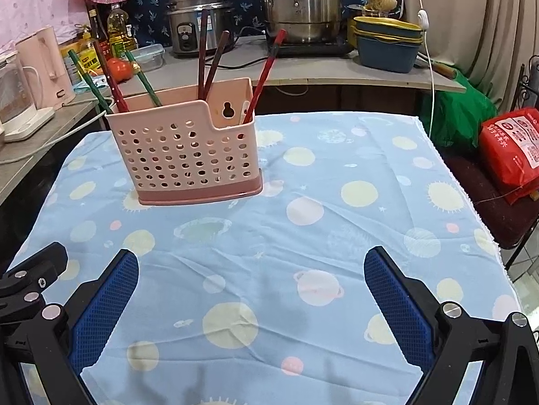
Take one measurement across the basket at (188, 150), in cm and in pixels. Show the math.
Actual span ≈ 16.0 cm
Edge pixels: (177, 88), (195, 203)
Apparent span = √((195 - 177)² + (203 - 88)²) = 116 px
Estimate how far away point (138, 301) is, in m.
0.264
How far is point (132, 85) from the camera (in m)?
0.789
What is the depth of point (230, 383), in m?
0.191
